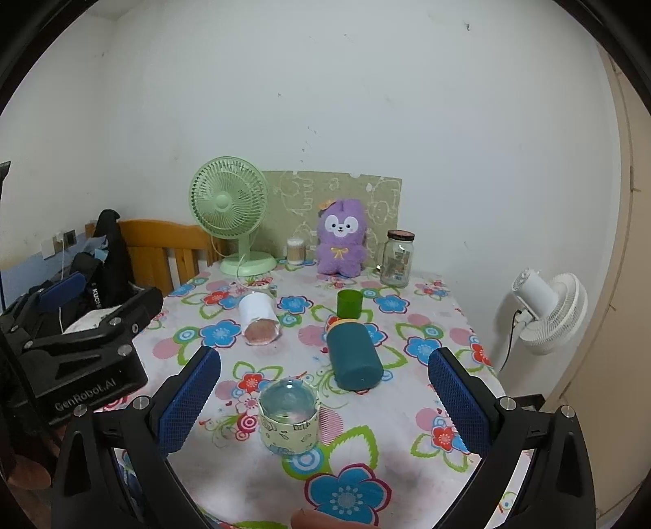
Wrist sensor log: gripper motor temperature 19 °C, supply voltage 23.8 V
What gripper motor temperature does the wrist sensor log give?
19 °C
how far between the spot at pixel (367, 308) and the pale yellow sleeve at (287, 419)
374 mm.
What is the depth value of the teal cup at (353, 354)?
326 mm.
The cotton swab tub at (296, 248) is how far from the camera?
767 mm.
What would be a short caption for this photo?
Robot grippers facing a cluttered table
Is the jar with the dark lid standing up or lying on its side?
Standing up
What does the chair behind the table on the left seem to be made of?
Wood
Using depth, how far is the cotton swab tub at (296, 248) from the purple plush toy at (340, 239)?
156 mm.
